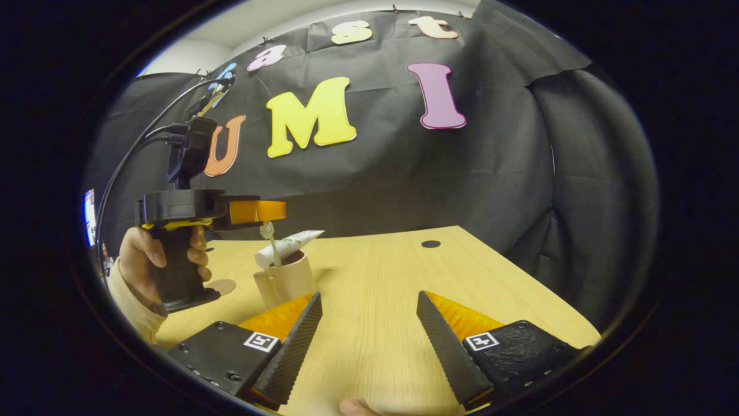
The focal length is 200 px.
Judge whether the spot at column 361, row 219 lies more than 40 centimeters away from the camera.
yes
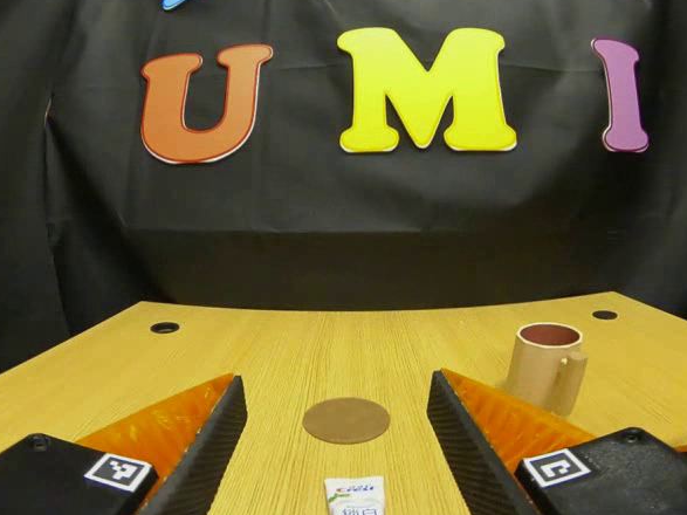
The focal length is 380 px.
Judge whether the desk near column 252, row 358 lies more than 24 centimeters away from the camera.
yes
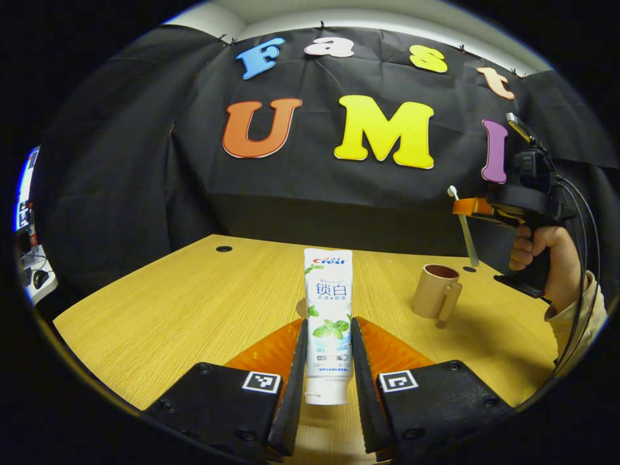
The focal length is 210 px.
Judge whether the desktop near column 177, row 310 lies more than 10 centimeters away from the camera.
yes
